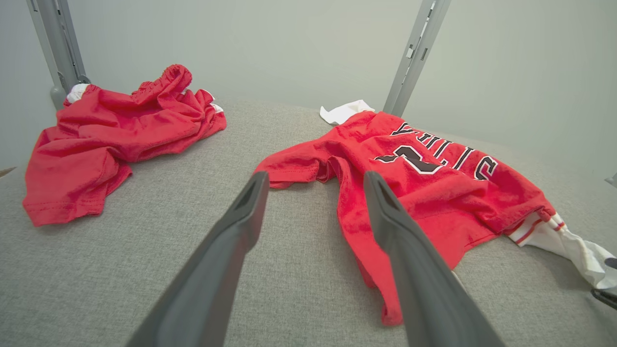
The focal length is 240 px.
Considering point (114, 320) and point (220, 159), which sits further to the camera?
point (220, 159)

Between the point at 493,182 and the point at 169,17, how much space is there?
0.84 m

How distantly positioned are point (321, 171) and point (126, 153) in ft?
0.67

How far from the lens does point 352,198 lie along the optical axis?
25.8 centimetres

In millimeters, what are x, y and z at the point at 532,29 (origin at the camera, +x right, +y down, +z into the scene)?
(672, -432, 662)

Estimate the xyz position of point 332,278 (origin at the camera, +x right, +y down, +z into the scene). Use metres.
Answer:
(0.020, 0.088, 0.202)

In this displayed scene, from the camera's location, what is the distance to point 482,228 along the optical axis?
262 mm

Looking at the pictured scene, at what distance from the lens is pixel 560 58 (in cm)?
70.5

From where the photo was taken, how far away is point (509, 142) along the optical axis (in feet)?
2.86

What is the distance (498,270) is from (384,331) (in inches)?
5.71

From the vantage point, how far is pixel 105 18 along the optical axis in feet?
2.05

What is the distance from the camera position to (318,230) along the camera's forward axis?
233 millimetres

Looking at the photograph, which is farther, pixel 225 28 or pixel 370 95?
pixel 370 95

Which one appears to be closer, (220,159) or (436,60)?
(220,159)

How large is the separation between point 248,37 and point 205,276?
0.75 metres

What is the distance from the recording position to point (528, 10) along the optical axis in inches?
25.01

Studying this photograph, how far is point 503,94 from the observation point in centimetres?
77.3

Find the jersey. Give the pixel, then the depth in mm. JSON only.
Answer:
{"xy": [436, 192], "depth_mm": 251}
